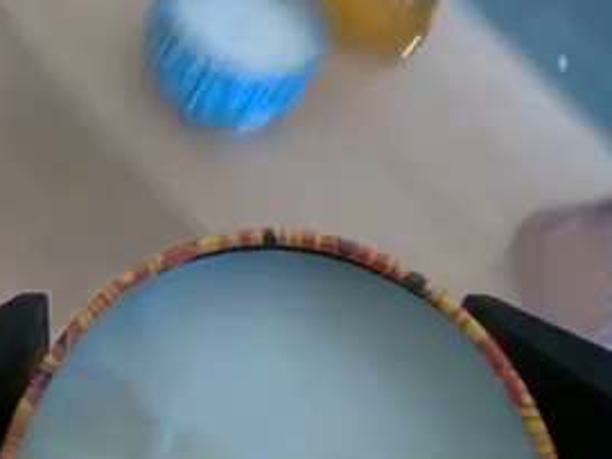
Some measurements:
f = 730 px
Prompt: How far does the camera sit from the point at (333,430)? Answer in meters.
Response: 0.081 meters.

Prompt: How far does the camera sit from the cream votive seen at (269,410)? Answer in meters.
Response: 0.080 meters.

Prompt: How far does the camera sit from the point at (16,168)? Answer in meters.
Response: 0.380 meters.

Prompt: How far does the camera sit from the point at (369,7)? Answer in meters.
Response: 0.308 meters.

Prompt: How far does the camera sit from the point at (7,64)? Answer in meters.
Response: 0.407 meters.

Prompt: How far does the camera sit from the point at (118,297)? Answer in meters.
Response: 0.081 meters.

